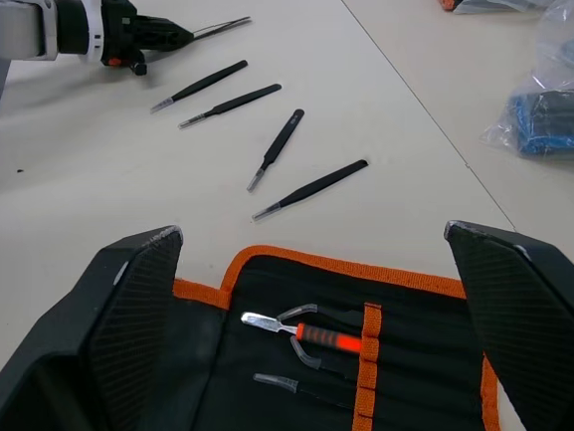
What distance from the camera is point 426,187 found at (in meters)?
0.324

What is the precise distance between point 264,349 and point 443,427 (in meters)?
0.104

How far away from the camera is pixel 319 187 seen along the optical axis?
31.6cm

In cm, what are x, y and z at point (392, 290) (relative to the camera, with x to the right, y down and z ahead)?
(6.6, 4.7, 24.8)

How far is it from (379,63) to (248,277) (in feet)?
0.989

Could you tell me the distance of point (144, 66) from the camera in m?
0.385

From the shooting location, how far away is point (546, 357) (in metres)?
0.068

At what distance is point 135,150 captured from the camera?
1.121 feet

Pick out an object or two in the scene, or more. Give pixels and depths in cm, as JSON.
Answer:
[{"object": "roll", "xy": [408, 370], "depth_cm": 22.3}, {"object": "loose tweezers", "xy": [279, 150], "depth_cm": 33.9}]

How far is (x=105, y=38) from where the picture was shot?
361 millimetres

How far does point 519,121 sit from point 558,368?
1.137ft

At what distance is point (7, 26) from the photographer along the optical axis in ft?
1.018

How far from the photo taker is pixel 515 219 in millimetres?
306

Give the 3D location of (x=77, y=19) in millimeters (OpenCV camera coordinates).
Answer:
(-190, -177, 342)

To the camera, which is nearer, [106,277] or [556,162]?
[106,277]

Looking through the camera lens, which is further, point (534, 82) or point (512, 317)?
point (534, 82)

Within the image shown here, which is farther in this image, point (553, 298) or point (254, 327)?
point (254, 327)

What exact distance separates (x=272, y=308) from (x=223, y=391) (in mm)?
56
